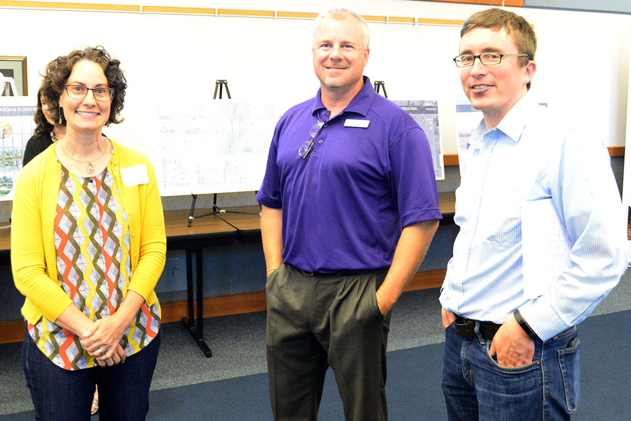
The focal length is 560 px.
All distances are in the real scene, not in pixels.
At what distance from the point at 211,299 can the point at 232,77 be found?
5.12ft

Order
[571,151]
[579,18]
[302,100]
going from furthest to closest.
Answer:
[579,18]
[302,100]
[571,151]

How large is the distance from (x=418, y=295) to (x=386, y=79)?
1.71 m

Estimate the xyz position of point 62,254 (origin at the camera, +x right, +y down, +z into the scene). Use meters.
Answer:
(-0.66, 0.12, 1.45)

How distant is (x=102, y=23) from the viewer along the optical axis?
11.5 ft

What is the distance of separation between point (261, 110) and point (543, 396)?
2761 millimetres

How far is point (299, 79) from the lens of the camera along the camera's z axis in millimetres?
4053

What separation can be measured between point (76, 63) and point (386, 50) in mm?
3136

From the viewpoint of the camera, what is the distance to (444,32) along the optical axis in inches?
176

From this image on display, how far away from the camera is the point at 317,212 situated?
161 cm

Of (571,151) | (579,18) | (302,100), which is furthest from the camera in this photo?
(579,18)

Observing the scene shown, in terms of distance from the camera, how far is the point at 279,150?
176 centimetres

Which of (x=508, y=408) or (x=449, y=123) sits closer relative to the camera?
(x=508, y=408)

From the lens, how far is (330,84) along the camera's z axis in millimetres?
1618

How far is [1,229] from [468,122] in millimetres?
3285

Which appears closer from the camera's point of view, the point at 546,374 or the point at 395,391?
the point at 546,374

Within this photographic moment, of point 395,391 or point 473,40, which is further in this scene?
point 395,391

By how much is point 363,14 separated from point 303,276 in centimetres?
304

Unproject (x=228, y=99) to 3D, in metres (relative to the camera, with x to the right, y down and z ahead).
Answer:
(-0.55, -0.71, 3.54)

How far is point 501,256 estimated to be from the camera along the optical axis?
120cm

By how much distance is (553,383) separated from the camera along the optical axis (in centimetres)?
114

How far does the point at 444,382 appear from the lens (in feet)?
4.54

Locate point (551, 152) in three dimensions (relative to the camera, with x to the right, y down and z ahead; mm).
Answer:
(484, -119, 1136)
